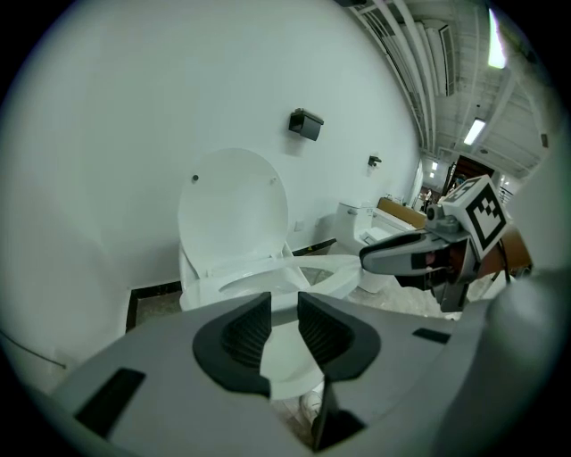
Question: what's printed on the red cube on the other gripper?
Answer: the cube is white, with a black square marker

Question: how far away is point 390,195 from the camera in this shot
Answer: 200.2 centimetres

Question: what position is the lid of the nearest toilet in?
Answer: raised, against the wall

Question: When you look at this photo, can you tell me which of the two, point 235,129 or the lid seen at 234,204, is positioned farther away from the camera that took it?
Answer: point 235,129

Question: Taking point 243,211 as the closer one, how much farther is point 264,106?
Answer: 11.2 centimetres

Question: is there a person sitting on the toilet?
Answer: No, nobody is sitting on it.

